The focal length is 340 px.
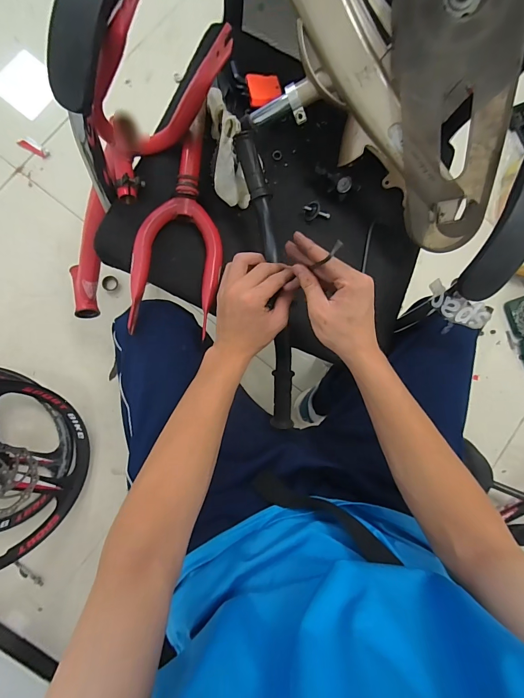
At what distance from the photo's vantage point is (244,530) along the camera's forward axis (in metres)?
0.420

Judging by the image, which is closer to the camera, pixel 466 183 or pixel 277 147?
pixel 466 183

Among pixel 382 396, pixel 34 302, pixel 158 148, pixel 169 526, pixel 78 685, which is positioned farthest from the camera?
pixel 34 302

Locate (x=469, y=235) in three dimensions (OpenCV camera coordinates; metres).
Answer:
(0.297, -0.163, 0.488)

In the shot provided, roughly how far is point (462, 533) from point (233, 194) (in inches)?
18.86

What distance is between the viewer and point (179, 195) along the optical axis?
1.628 feet

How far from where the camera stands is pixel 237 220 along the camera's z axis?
1.722 ft

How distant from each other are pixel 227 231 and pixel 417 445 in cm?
38.6

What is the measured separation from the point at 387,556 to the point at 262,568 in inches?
5.32

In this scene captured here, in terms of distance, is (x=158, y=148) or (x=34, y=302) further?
(x=34, y=302)

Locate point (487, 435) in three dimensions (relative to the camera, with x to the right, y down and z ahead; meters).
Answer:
(0.702, 0.270, 1.061)

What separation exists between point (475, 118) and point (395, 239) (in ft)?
0.581

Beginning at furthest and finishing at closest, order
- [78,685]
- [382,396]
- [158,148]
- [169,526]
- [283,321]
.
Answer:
[158,148]
[283,321]
[382,396]
[169,526]
[78,685]

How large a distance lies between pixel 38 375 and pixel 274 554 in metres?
0.858

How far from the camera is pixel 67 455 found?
0.859m

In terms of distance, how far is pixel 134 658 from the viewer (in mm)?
227

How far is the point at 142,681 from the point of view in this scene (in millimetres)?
225

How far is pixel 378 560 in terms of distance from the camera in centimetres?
36.2

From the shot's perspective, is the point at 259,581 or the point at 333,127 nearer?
the point at 259,581

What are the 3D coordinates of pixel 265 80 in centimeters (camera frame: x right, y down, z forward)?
(0.6, -41.1, 52.2)

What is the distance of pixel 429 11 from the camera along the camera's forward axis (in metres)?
0.373

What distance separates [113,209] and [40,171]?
64.5 cm

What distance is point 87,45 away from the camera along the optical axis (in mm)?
330
